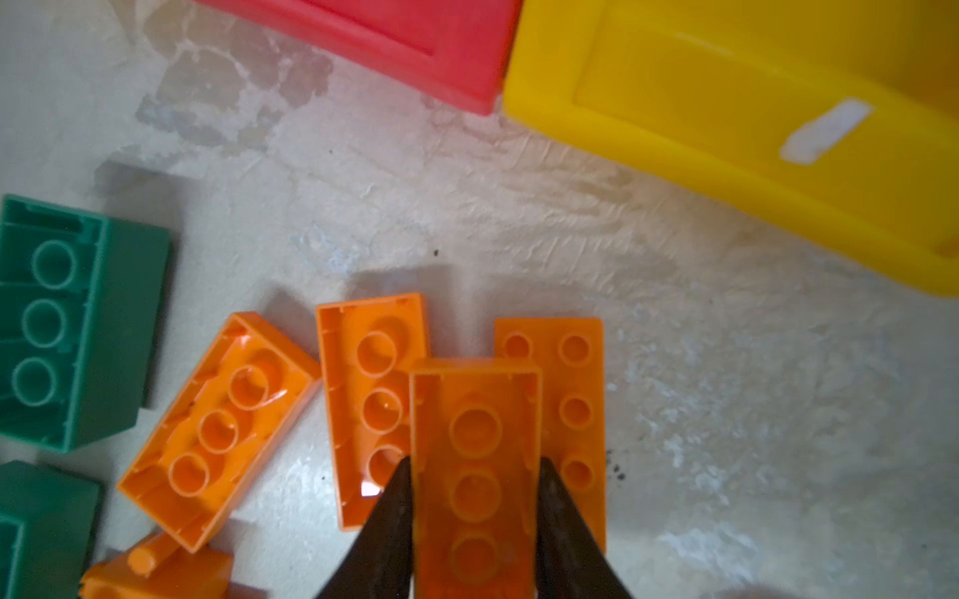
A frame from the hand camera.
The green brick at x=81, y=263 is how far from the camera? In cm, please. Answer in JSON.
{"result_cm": 9.7}
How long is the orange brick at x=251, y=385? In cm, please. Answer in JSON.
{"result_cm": 6.7}
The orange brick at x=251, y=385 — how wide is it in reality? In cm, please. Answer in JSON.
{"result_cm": 3.3}
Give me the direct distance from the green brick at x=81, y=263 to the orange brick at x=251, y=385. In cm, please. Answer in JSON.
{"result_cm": 5.6}
